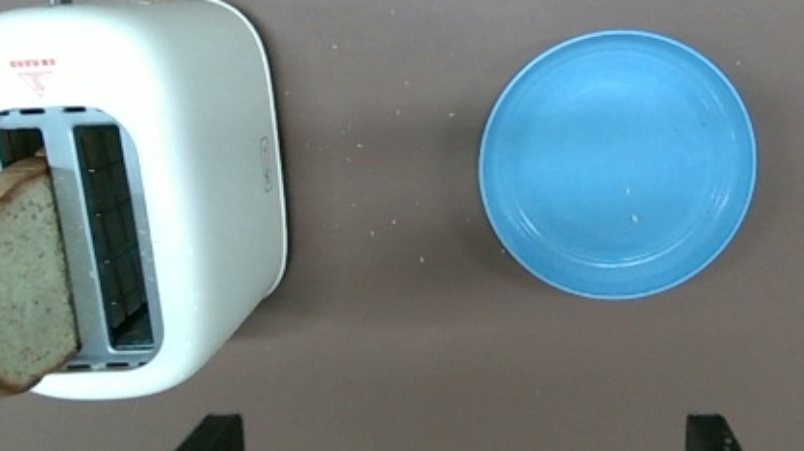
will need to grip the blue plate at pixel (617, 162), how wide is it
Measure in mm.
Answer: 200 mm
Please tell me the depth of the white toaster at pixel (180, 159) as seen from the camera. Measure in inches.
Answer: 15.8 in
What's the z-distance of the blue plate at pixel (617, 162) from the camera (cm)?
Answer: 55.1 cm
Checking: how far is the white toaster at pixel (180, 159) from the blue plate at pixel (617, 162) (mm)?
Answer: 297 mm
